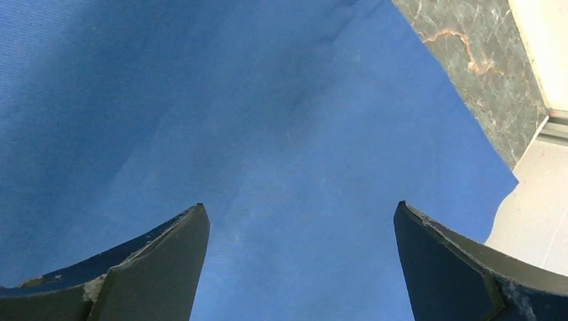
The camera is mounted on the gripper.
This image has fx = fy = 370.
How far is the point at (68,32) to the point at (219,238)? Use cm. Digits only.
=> 13.3
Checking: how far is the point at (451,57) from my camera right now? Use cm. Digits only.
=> 28.8
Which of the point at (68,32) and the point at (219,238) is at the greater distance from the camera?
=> point at (219,238)
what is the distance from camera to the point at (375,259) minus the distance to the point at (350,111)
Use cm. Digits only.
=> 4.5
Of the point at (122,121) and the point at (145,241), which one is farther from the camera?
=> point at (122,121)
